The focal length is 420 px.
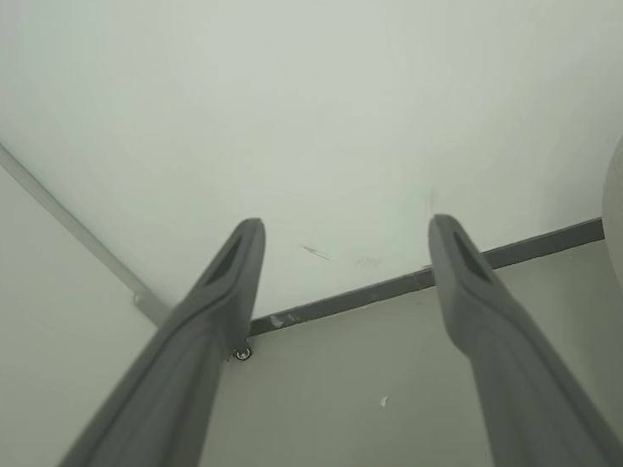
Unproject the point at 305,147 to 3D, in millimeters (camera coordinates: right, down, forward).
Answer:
(-10, -144, 698)

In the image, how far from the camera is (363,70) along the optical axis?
59.5 centimetres

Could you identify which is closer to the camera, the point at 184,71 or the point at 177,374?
the point at 177,374

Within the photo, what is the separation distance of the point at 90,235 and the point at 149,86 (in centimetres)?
42.1

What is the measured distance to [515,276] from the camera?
740 mm

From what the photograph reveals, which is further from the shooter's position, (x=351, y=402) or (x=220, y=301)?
(x=351, y=402)

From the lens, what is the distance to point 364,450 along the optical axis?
0.658 metres

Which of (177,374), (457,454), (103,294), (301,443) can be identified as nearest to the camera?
(177,374)

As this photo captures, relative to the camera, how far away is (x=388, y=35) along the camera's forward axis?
55.8 cm

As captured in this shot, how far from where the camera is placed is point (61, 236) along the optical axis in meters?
0.894

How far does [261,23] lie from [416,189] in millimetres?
356

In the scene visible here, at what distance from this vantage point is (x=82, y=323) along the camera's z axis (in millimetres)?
877

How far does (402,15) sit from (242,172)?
1.220 feet

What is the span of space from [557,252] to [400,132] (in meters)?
0.362

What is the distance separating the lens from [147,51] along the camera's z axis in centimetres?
64.7

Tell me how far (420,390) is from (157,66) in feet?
2.191

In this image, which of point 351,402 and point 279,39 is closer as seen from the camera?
point 279,39

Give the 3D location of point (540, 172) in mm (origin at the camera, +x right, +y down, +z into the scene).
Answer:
(357, -96, 640)

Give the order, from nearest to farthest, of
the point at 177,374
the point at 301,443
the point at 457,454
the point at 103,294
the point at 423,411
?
the point at 177,374 < the point at 457,454 < the point at 423,411 < the point at 301,443 < the point at 103,294

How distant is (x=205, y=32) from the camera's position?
61.0 centimetres

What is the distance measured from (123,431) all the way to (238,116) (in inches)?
26.29

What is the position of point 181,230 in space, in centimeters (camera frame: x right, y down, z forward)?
(-27.0, -0.6, 88.0)

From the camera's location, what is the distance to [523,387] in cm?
6.6
